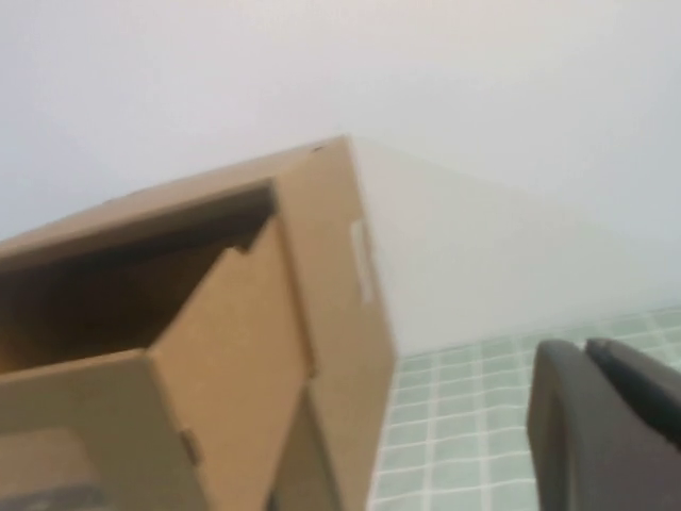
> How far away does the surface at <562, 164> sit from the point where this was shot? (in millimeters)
761 millimeters
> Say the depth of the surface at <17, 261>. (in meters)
0.509 meters
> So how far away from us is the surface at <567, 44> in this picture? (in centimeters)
71.7 centimeters
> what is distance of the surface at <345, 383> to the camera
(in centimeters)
57.0 centimeters
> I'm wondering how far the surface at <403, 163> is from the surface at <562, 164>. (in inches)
7.3 inches
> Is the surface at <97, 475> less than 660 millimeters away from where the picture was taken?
yes
